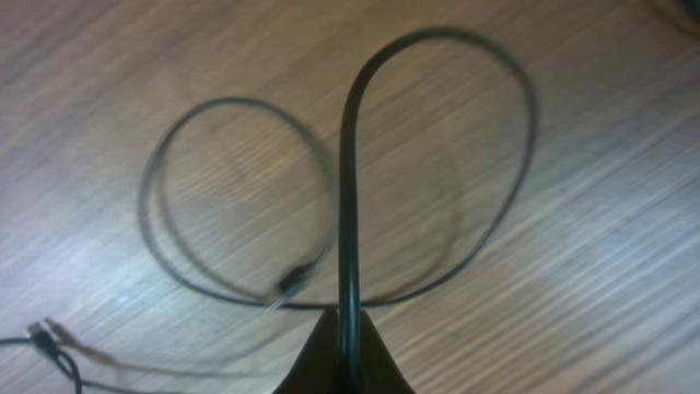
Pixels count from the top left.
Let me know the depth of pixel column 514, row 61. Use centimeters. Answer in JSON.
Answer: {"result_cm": 22.4}
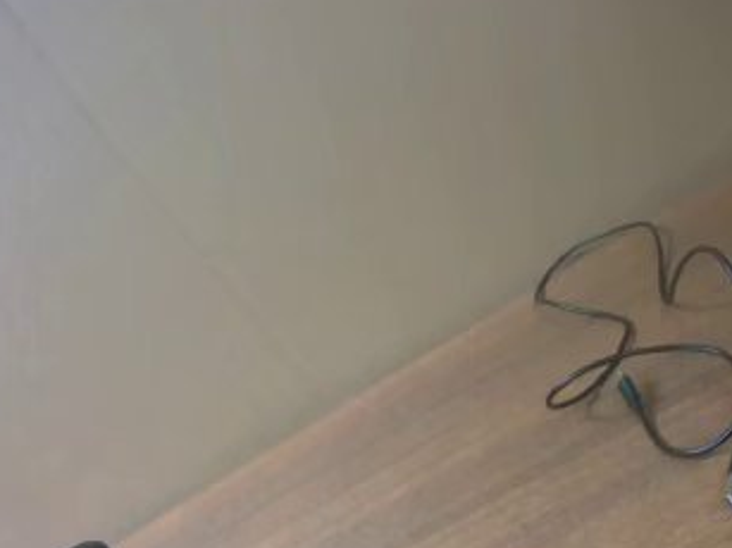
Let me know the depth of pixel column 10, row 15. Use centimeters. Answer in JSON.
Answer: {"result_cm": 60.1}
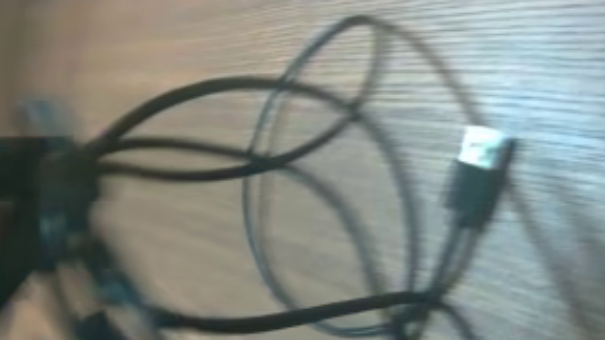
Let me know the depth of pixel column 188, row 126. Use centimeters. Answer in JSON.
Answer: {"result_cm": 44.4}
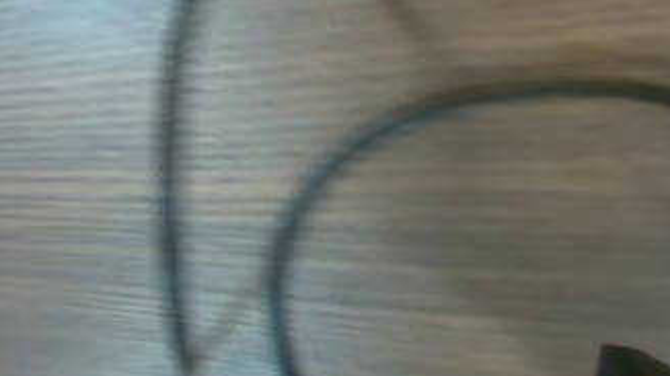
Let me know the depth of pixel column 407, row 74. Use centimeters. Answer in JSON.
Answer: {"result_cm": 13.8}
